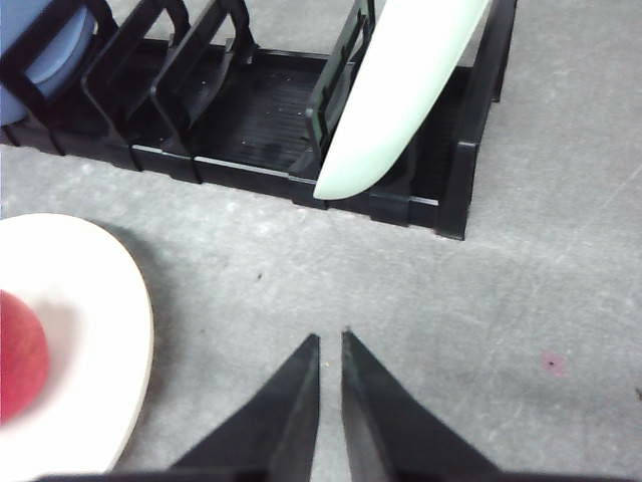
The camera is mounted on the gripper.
Query: Given pixel (528, 422) and the white plate at (101, 342), return the one closer to the camera.
Result: Pixel (528, 422)
Query: Can you measure the pomegranate at (20, 353) to the white plate at (101, 342)?
Result: ~4.5 centimetres
Query: Between the pomegranate at (20, 353) and pixel (571, 76), which is further from where the shot was taken?
Result: Pixel (571, 76)
Query: How far back from the lens is pixel (15, 95)?
Result: ~30.0 centimetres
